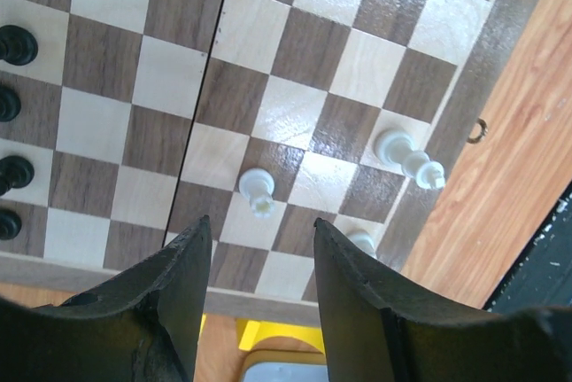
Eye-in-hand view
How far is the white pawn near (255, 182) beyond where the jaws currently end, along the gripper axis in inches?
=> 1.7
